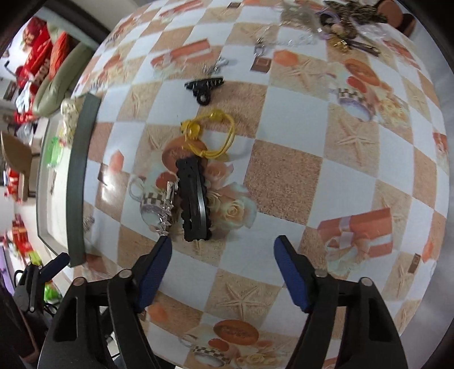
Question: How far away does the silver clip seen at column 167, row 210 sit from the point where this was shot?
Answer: Its depth is about 16.7 centimetres.

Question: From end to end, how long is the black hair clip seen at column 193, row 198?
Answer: Roughly 8.0 centimetres at its longest.

